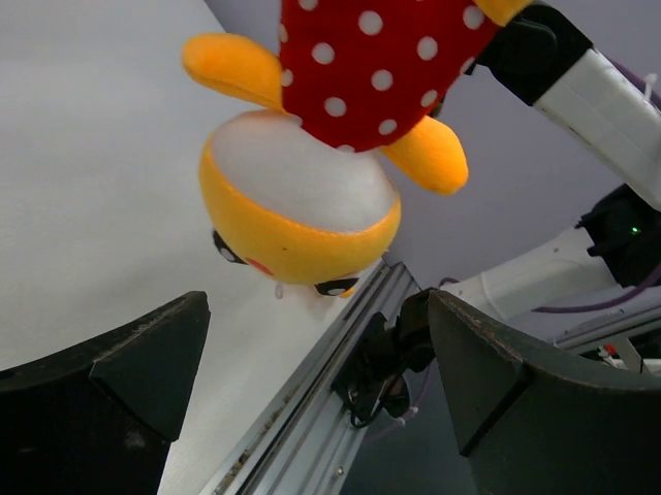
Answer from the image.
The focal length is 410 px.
**Tell me the distance between the camera and the toy at (302,201). Report lengths in centimetres. No need to be exact. Tell me briefly.**
Close to 17cm.

